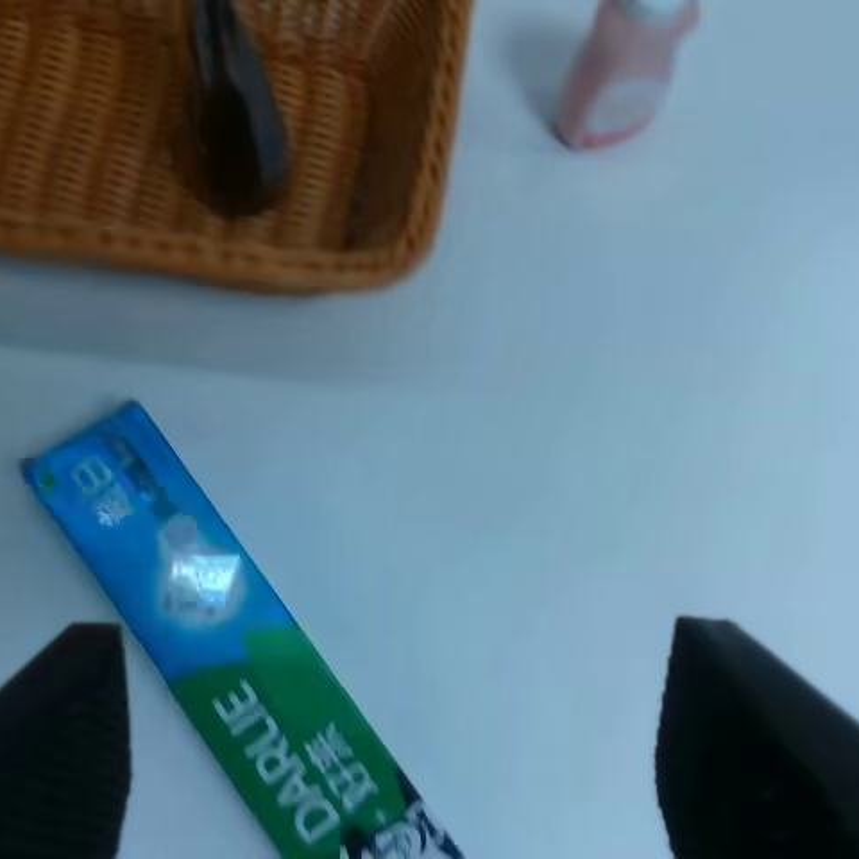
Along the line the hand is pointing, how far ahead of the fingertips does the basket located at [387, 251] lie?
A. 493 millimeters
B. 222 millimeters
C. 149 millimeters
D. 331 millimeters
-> D.
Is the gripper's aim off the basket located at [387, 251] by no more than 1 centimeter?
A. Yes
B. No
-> B.
